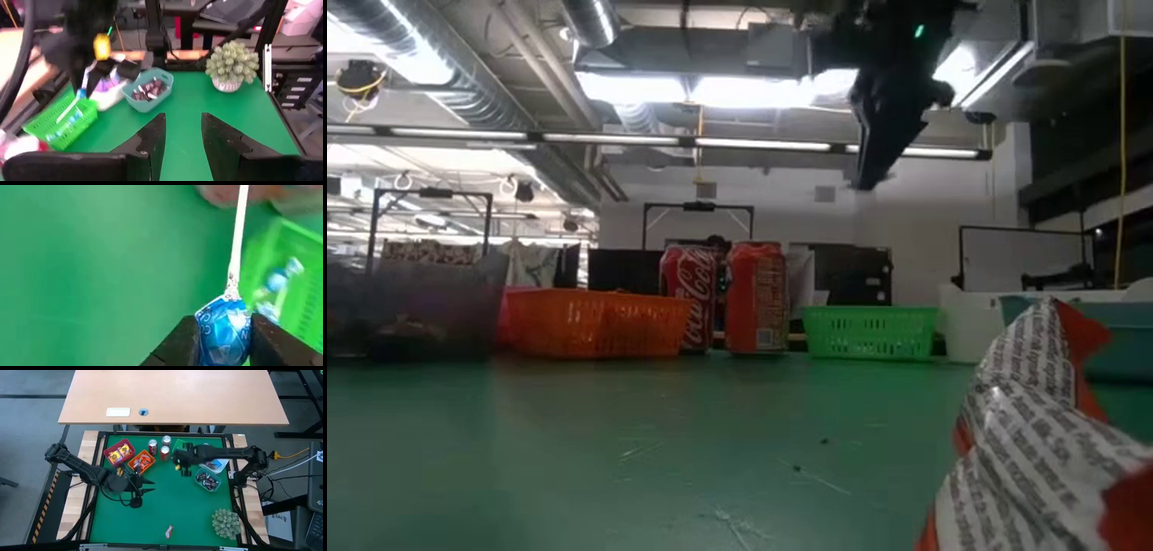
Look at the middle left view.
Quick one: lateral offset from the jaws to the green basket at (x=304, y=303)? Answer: 10.9 cm to the right.
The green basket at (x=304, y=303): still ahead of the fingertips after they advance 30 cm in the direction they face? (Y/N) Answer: N.
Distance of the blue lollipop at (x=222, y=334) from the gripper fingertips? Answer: Approximately 1.4 cm.
